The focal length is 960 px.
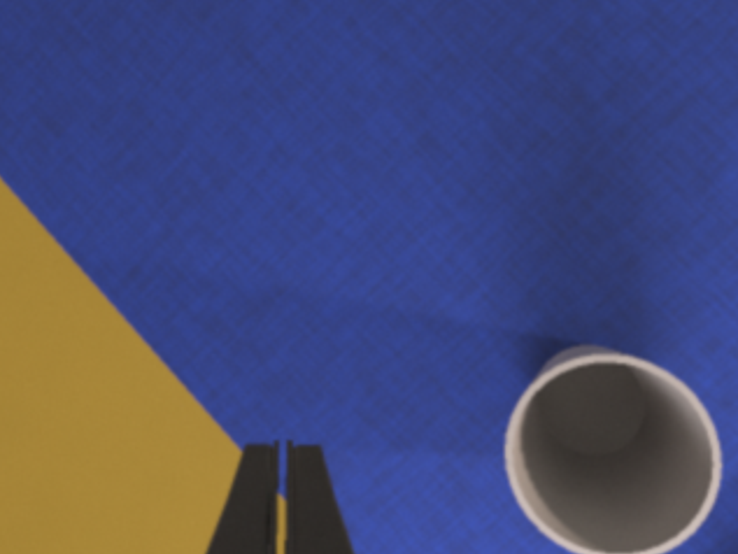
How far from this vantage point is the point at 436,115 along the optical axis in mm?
526

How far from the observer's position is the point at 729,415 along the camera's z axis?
516 millimetres

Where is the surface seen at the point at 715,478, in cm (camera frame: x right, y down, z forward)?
(13.9, 8.0, 40.7)

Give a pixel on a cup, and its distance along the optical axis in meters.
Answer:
[613, 455], 0.517 meters

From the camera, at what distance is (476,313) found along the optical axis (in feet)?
1.74

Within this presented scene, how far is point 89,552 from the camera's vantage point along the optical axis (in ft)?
4.70

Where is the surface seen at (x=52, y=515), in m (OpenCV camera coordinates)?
(-0.473, 0.354, 1.438)

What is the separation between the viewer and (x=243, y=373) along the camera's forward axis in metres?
0.55

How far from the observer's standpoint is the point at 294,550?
125 mm

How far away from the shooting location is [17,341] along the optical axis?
4.682 feet

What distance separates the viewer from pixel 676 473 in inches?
17.65
